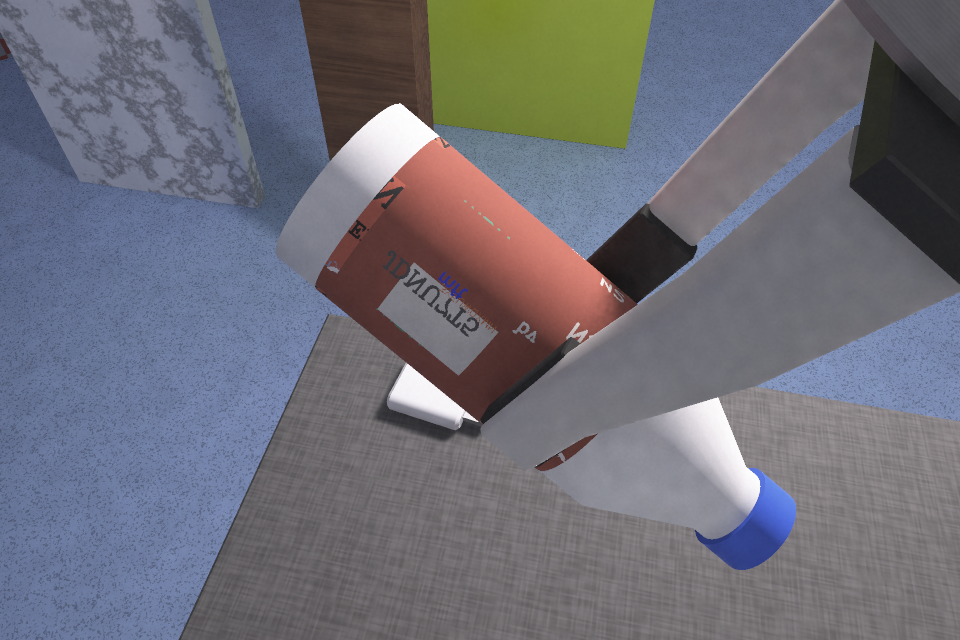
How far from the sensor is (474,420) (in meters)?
0.43

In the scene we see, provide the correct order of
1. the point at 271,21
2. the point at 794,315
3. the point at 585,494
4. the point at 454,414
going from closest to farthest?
the point at 794,315, the point at 585,494, the point at 454,414, the point at 271,21

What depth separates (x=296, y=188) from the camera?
192.8 cm

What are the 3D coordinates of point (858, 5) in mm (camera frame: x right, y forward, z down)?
(55, 105, -46)

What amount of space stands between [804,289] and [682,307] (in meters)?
0.02

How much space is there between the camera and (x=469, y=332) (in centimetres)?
19.7

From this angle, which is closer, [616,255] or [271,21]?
[616,255]

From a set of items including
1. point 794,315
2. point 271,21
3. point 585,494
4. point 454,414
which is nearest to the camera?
point 794,315

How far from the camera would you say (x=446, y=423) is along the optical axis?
0.43 meters

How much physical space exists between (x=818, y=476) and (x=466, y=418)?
0.684 feet

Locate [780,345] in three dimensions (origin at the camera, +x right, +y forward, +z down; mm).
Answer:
(48, 114, 4)

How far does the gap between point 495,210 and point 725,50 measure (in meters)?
2.49

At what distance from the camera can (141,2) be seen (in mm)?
1478

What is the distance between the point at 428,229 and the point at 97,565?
1342 mm

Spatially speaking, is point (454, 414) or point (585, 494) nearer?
point (585, 494)

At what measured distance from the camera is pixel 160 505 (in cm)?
134.2

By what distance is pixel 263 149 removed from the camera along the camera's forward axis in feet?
6.68

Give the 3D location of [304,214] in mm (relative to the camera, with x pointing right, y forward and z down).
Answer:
(-47, 194, -29)

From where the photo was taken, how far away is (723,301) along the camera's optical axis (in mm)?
114

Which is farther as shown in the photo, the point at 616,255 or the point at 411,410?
the point at 411,410

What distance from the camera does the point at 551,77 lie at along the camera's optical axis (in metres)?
1.92

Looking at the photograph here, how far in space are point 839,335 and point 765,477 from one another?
13.3cm

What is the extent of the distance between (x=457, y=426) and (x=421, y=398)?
28 millimetres
